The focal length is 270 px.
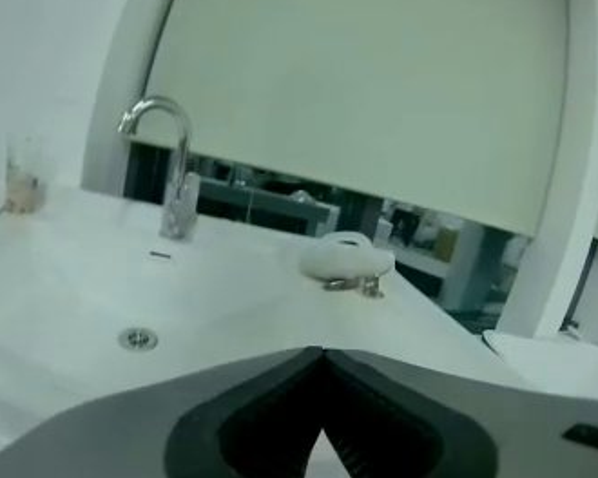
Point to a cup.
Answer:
[22, 174]

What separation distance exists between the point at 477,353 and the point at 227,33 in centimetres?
93.1

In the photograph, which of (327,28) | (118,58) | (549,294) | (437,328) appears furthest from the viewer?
(549,294)

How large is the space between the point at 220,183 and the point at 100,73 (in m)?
0.857

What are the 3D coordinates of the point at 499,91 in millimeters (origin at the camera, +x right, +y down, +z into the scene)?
(740, -537, 770)

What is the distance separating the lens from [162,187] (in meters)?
1.004

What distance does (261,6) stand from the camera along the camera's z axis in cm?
62.5

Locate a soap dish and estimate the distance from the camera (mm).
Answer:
(343, 263), 522 mm

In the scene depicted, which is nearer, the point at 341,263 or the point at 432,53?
the point at 341,263

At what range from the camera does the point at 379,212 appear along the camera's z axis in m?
0.892

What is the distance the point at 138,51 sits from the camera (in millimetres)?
578

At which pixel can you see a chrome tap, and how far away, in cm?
(180,205), 48.1 cm

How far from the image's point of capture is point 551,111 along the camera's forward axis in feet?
2.676

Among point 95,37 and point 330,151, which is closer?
point 95,37

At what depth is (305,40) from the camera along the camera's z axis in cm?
66.9

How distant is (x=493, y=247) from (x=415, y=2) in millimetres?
1258

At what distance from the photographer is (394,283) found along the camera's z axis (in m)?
0.577

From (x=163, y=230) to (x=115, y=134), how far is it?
346 millimetres

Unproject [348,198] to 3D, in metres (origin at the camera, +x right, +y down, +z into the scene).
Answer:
(0.194, -0.158, 1.035)

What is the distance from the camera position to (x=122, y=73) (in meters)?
0.552

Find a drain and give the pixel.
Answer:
(138, 337)
